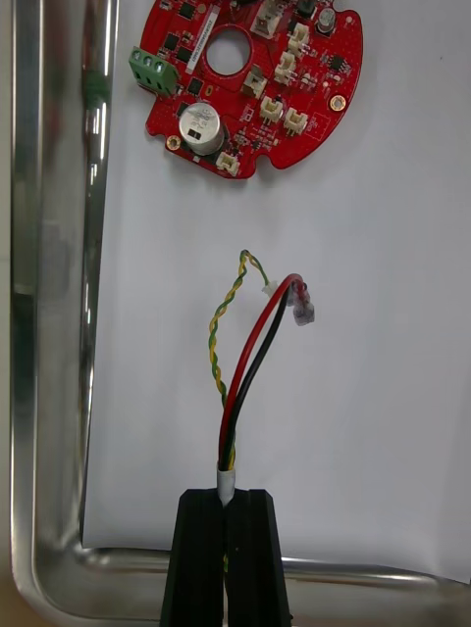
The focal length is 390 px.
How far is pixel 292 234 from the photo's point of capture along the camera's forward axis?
0.178 meters

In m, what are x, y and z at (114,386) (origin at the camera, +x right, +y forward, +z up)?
(-0.055, 0.189, -0.036)

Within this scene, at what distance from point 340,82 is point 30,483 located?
21.1cm

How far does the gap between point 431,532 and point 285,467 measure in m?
0.092

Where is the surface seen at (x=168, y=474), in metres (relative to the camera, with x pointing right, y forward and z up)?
(-0.030, 0.199, -0.084)

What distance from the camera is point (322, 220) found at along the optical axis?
17.8cm

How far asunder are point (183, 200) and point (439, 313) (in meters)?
0.134

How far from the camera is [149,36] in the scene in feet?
0.522

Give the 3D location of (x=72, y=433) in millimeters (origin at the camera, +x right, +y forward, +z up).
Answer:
(-75, 186, -58)

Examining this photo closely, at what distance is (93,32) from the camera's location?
0.156 m

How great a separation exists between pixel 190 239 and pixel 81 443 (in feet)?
0.374

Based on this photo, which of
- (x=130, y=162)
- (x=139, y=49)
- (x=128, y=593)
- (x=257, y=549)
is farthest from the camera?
(x=128, y=593)

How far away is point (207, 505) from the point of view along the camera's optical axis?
0.095 m

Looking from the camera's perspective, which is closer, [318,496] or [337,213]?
[337,213]

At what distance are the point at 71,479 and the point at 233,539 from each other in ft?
0.441

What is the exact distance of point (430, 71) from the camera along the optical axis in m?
0.167

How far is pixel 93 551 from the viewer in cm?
20.3

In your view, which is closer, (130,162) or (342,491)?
(130,162)

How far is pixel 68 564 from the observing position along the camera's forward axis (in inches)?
7.58

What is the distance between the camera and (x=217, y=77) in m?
0.159

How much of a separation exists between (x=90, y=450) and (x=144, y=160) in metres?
0.143

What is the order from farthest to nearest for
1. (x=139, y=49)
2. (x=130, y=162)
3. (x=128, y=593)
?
(x=128, y=593), (x=130, y=162), (x=139, y=49)

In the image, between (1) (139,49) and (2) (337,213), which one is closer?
(1) (139,49)
